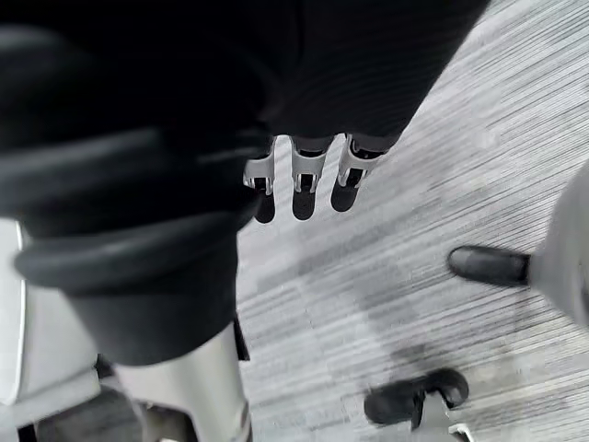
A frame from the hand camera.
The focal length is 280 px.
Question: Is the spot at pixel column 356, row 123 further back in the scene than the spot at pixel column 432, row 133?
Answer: no

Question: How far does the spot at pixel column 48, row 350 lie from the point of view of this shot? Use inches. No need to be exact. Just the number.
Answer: 20

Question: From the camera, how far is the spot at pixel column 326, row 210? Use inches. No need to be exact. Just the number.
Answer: 23

